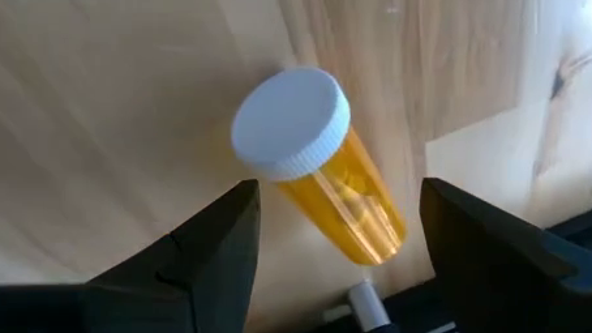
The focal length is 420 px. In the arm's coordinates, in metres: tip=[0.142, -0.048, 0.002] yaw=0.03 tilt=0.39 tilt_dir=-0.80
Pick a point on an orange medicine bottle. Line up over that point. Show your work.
Orange medicine bottle: pixel (296, 144)
Spot straight below the gripper: (348, 194)
Error right in the image ≈ -0.015 m
Error up in the image ≈ 0.024 m
Image right, in the arm's axes = (cos(yaw), sin(yaw)) = (cos(0.03), sin(0.03)) = (1.000, 0.030)
Image up, in the arm's axes = (-sin(yaw), cos(yaw)) = (-0.030, 1.000)
Move = error right × image right + error up × image up = -0.015 × (1.000, 0.030) + 0.024 × (-0.030, 1.000) = (-0.016, 0.024) m
New position = tip + move = (0.142, -0.048) + (-0.016, 0.024) = (0.126, -0.024) m
Length of the move = √((-0.016)² + 0.024²) = 0.029 m
Lined up to begin with (within 0.02 m)? 0.029 ≥ 0.02, so no
